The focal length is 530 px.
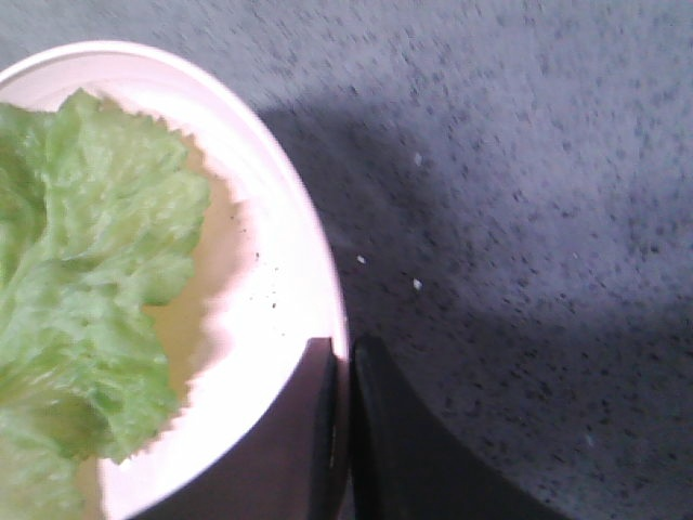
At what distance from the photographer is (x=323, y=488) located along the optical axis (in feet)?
0.218

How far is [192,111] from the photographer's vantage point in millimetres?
152

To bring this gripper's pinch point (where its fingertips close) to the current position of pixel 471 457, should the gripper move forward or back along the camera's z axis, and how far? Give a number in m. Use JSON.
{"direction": "back", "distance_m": 0.047}

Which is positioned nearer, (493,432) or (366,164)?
(493,432)

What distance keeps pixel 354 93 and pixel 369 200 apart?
0.056 meters

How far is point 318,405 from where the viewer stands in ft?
0.285

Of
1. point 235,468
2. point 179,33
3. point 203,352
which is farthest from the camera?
point 179,33

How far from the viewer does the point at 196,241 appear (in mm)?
150

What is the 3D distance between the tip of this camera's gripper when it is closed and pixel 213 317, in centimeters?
4.8

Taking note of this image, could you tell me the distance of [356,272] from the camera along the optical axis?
8.35 inches

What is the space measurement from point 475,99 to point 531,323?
0.095 meters

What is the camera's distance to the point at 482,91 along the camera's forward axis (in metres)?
0.221

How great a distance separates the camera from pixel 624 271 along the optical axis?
0.587ft

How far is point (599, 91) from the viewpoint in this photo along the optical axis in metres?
0.202

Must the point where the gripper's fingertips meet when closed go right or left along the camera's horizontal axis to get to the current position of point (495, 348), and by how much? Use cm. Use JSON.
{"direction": "right", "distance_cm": 5.1}

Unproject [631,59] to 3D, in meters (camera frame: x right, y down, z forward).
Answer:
(0.106, -0.069, 0.201)

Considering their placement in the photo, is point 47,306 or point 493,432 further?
point 493,432

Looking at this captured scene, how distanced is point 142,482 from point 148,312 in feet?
0.148

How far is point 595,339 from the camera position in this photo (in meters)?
0.176

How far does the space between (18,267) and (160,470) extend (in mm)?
75

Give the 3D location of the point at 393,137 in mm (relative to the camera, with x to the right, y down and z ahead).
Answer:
(20, -46, 229)

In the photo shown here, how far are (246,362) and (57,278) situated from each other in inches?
2.32

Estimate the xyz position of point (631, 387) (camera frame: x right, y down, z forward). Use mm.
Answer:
(88, 44, 168)

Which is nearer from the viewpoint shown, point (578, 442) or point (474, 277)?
point (578, 442)

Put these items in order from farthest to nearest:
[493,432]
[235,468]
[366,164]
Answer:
[366,164] → [493,432] → [235,468]

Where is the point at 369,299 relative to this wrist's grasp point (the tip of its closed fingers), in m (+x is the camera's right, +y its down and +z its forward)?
(0.009, -0.009, 0.086)

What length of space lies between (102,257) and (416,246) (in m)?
0.111
